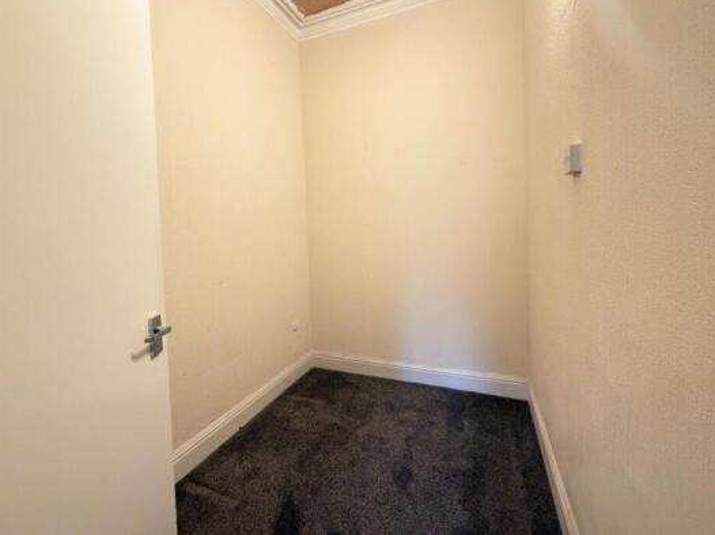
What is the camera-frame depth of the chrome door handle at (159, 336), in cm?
82.4
